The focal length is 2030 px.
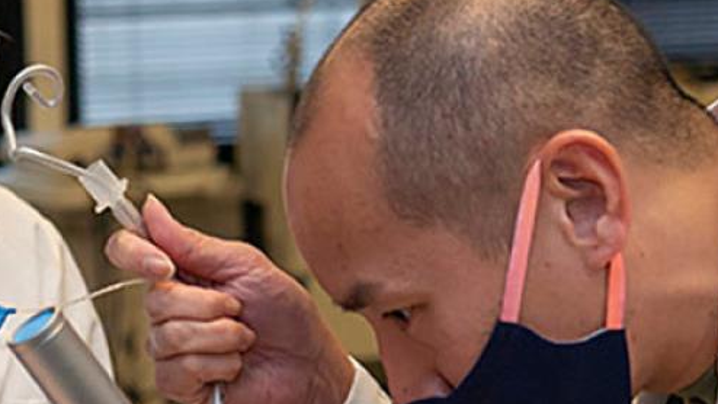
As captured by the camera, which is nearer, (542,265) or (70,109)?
(542,265)

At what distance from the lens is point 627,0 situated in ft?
16.7

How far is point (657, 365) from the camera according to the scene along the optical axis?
1.30m

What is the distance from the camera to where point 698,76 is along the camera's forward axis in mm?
4673

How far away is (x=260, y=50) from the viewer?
4756mm

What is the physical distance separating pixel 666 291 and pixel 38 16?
3.36 meters

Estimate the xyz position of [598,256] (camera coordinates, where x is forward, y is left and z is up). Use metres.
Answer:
(1.24, -0.14, -0.03)

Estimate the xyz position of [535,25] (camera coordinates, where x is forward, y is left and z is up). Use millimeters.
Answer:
(1262, -108, 108)

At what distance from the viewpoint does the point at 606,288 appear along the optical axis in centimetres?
125

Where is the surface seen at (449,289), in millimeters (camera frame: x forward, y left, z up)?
(1247, -55, -54)

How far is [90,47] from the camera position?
182 inches

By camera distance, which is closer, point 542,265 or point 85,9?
point 542,265

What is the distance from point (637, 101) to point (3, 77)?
129 inches

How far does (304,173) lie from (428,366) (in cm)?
15

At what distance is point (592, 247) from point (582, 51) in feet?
0.40

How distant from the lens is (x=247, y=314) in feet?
4.87

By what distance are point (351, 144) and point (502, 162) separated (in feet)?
0.31

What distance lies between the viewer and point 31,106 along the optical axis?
178 inches

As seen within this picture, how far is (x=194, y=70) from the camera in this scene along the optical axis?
4731 millimetres

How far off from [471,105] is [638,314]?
0.55 feet
